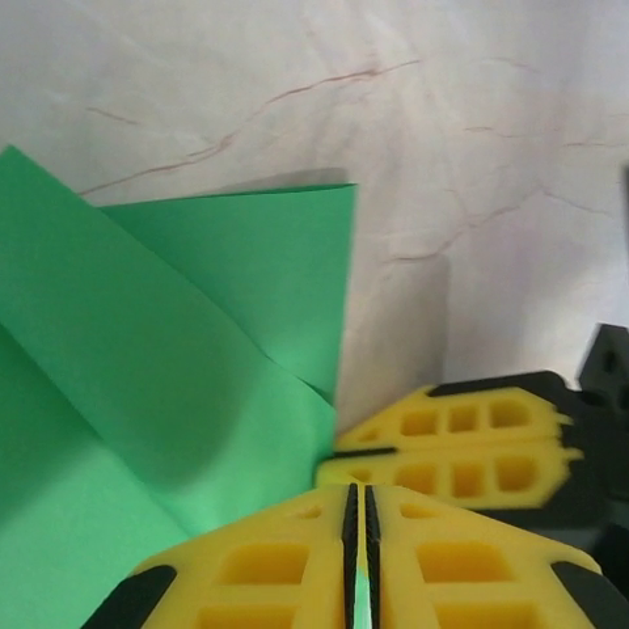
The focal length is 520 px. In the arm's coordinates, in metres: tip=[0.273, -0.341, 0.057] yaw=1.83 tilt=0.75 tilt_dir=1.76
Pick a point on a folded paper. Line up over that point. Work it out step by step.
Folded paper: at (143, 380)
Going straight down, the gripper lands at: (255, 421)
Gap right in the picture ≈ -0.021 m
Gap up in the picture ≈ 0.021 m
Picture right, in the arm's axes = (cos(yaw), sin(yaw)) = (cos(1.83), sin(1.83)) = (-0.256, 0.967)
Picture up, in the arm's axes = (-sin(yaw), cos(yaw)) = (-0.967, -0.256)
Move = gap right · picture right + gap up · picture up = -0.021 · (-0.256, 0.967) + 0.021 · (-0.967, -0.256) = (-0.015, -0.026) m
Target = tip + move = (0.273, -0.341) + (-0.015, -0.026) = (0.258, -0.367) m
Distance to move = √((-0.015)² + (-0.026)²) = 0.030 m
Lined up already (within 0.02 m)? 0.030 ≥ 0.02, so no
